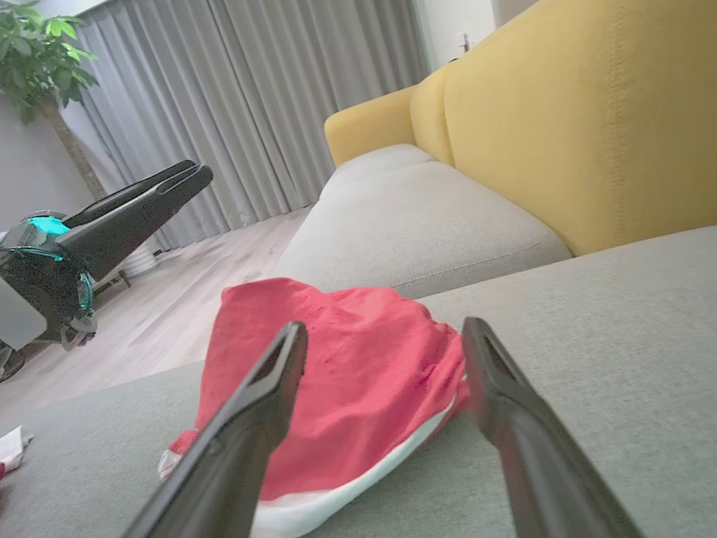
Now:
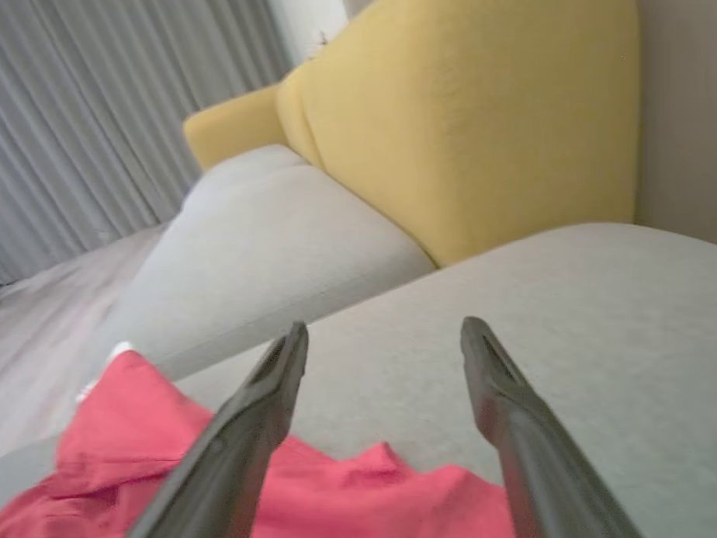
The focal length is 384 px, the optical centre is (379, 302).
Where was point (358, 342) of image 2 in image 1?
[513, 298]
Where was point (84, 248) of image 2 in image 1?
[228, 227]
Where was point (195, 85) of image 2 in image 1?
[338, 89]
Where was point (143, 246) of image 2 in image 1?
[276, 229]
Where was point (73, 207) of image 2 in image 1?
[224, 192]
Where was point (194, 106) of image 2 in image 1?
[334, 108]
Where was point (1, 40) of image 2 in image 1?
[186, 46]
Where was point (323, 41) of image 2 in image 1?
[465, 44]
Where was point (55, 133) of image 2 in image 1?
[218, 127]
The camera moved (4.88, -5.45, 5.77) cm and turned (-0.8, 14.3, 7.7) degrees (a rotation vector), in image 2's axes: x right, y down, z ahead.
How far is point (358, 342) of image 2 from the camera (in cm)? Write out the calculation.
Match in image 1: (513, 298)
Lens distortion: small
Corrected for the turn = (513, 298) rotated by (0.8, -14.3, -7.7) degrees = (411, 282)
Parallax in y = 282 − 342 = -60 px
Pixels from centre = 282 − 302 = -20 px
Depth = (focal length × move down − pixels from centre × move ahead) ÷ parallax = (384 × (-5.45) − (-20) × 5.77) ÷ (-60) = (-2092.8 − (-115.4)) ÷ (-60) = -1977.4 ÷ (-60) = 33.0 cm
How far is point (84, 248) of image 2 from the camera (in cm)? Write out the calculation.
Match in image 1: (228, 227)
Lens distortion: small
Corrected for the turn = (228, 227) rotated by (0.8, -14.3, -7.7) degrees = (91, 241)
Parallax in x = 91 − 84 = 7 px, too small to triangulate
Depth ≈ 313.7 cm
